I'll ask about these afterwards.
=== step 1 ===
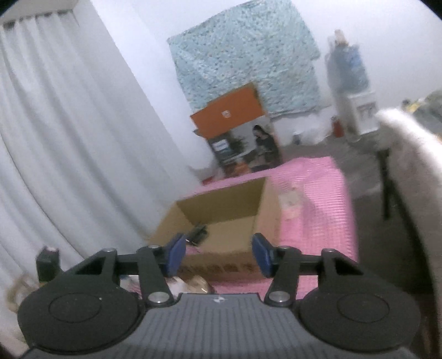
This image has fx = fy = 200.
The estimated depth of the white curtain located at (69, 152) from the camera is 1.139m.
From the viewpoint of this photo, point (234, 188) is 0.544m away.
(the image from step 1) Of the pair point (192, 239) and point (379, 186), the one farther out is point (379, 186).
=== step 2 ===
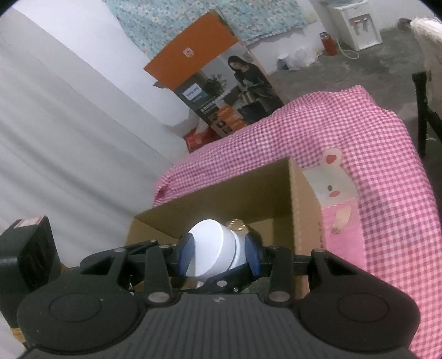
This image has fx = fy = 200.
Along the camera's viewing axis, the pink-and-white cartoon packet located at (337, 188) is 0.252m out.
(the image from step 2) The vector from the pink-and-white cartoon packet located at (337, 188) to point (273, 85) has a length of 0.953m.
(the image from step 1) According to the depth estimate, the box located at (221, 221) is 0.603m from the camera.
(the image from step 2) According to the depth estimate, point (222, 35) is 0.754m from the camera.
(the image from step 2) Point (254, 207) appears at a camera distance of 0.283m.
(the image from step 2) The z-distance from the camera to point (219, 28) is 0.725m.
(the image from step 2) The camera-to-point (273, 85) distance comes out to 1.008m.
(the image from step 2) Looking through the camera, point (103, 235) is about 1.131m away.
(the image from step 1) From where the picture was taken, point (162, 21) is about 1.535m away.
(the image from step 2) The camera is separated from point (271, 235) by 0.292m.
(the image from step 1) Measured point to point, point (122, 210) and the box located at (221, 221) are 1.109m apart.
